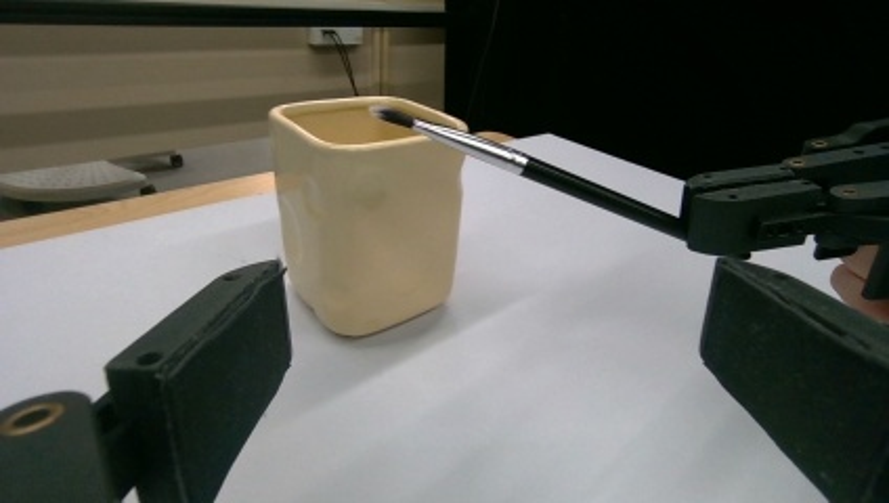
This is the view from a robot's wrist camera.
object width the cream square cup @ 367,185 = 9.4 centimeters
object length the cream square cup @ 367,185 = 13.5 centimeters
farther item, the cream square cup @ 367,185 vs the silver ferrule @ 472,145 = the cream square cup
